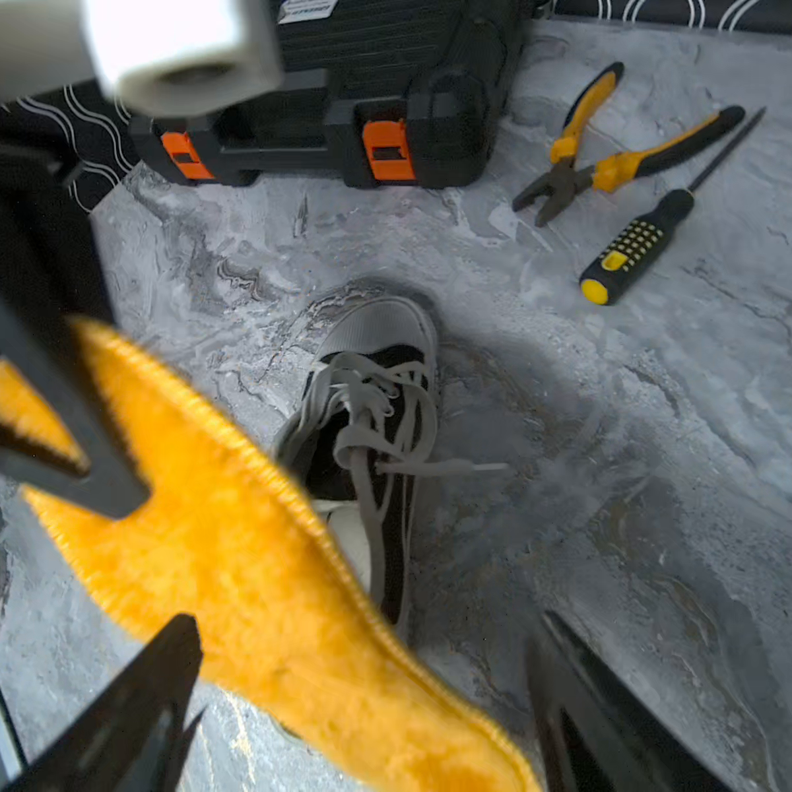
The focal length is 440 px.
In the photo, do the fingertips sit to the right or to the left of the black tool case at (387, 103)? left
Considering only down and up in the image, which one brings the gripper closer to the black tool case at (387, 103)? up
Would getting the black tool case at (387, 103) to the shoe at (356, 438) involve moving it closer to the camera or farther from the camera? closer
